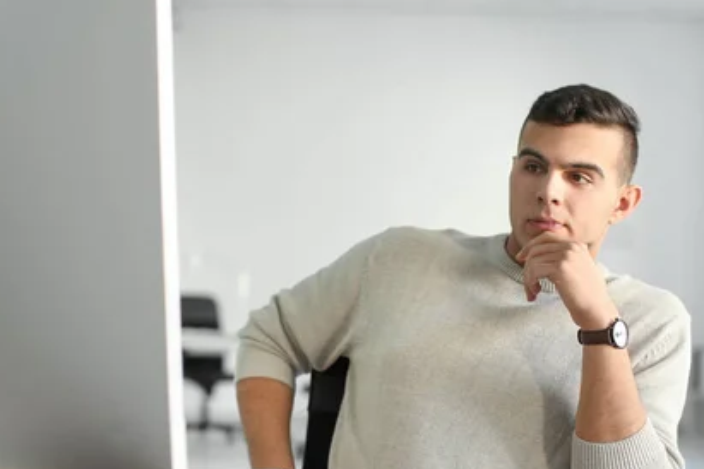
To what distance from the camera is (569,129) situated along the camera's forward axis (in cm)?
172

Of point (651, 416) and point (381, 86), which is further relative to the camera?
point (381, 86)

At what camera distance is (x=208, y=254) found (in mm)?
8991

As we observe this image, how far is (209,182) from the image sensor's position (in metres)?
9.02

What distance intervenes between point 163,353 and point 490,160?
8.25 metres

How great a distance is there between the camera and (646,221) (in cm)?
890

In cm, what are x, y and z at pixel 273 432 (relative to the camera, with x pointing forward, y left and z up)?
(171, 11, -28)

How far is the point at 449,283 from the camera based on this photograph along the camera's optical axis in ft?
5.81

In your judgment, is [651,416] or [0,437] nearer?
[0,437]

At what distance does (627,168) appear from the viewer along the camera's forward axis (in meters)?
1.79

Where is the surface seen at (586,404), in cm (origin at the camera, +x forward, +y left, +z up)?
(148, -28, -21)

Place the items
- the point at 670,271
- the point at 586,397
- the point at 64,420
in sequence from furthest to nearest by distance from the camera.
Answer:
the point at 670,271, the point at 586,397, the point at 64,420

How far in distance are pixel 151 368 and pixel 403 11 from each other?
327 inches

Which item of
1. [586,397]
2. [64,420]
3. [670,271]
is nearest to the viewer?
[64,420]

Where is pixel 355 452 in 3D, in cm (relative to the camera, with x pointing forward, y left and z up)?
(171, 0, -31)

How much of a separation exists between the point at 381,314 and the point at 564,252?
1.09 ft

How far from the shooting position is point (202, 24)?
9.03 meters

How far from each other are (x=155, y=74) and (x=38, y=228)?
0.16 m

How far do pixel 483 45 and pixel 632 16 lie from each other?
1.11 meters

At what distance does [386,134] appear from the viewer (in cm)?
904

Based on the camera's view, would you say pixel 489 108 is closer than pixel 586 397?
No

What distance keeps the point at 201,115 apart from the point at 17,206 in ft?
26.9

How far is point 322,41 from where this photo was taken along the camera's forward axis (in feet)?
29.6
